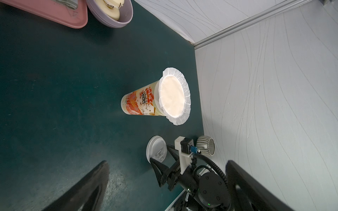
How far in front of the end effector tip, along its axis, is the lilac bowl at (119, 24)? 282 mm ahead.
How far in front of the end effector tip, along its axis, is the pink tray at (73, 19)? 253 mm ahead.
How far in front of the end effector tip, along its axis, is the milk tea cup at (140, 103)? 179 mm ahead.
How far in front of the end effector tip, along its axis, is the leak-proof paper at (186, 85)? 201 mm ahead.
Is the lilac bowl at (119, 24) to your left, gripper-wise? yes
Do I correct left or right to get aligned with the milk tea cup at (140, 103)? That's left.
